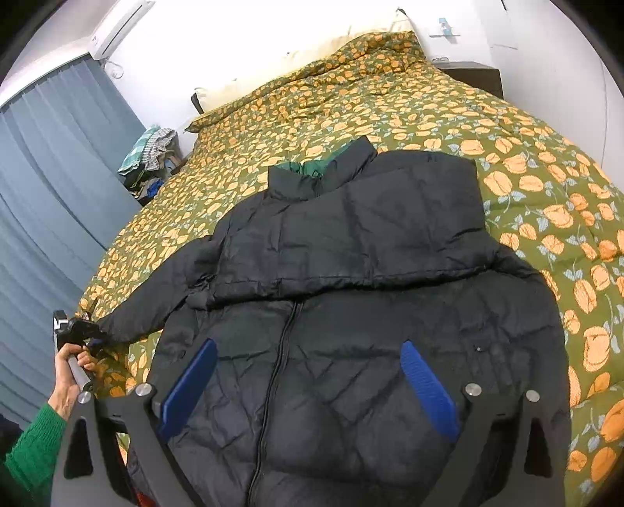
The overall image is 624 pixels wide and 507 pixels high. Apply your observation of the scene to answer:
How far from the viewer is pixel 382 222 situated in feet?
0.96

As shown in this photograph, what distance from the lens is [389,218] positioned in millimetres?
291

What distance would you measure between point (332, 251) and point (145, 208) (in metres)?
1.30

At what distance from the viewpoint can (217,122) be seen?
4.615 feet

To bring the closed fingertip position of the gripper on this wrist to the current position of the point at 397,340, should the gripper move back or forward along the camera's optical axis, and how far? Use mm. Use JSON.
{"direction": "forward", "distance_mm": 54}

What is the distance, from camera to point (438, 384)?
71 millimetres

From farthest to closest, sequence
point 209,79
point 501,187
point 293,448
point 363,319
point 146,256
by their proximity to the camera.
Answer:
point 209,79
point 146,256
point 501,187
point 363,319
point 293,448

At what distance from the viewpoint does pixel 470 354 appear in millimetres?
147

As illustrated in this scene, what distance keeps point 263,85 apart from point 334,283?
1.53 metres

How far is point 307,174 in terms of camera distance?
1.466 ft

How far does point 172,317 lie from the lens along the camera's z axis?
13.70 inches

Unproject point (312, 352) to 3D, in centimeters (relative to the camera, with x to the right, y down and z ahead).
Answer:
(0.5, 7.6, 21.3)

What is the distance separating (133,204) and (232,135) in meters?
1.15

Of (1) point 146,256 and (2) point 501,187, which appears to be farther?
(1) point 146,256

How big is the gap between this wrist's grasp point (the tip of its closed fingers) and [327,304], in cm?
11.9

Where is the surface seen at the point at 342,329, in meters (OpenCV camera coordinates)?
(0.033, 0.055, 0.217)

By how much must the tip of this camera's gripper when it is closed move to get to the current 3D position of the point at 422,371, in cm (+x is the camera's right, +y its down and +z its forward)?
(4.7, 0.6, -4.4)

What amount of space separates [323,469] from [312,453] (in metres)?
0.02

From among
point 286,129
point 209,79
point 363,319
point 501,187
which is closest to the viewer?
point 363,319

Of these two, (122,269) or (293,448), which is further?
(122,269)

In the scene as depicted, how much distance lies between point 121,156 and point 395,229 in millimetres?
2491

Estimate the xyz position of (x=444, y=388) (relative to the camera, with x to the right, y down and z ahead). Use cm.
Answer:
(4.9, 4.2, 6.8)

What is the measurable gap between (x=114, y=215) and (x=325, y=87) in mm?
1841

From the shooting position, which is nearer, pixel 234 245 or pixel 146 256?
pixel 234 245

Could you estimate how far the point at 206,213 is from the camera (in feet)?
2.04

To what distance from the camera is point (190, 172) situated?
1.17 meters

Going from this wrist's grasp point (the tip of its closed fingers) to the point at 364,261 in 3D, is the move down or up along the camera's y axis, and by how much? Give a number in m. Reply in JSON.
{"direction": "up", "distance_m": 0.045}
